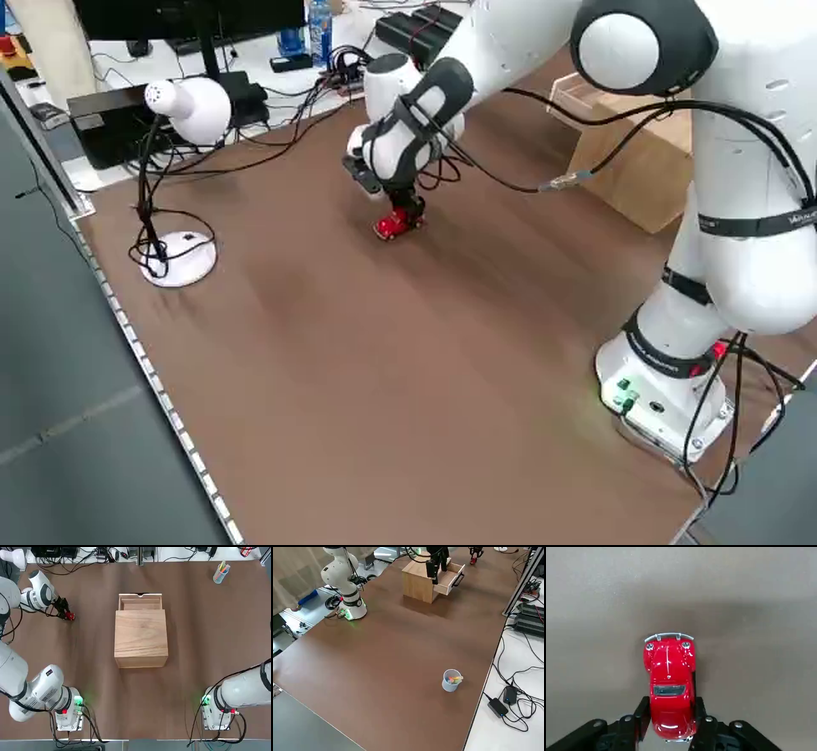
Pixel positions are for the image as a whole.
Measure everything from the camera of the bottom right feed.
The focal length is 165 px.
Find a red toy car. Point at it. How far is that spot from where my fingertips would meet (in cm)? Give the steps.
Where the fingertips would meet: at (673, 704), depth ≈ 15.6 cm
Red toy car: at (669, 687), depth ≈ 13.1 cm
Ahead = object depth - fingertip depth = 13.1 - 15.6 = -2.5 cm
Right of the fingertips ≈ -0.2 cm
Down from the fingertips ≈ -2.2 cm
Total distance = √(ahead² + right² + down²) = √((-2.5)² + (-0.2)² + (-2.2)²) = 3.3 cm
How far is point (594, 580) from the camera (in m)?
0.139
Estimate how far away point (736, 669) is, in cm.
15.9
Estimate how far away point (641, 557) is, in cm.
13.2
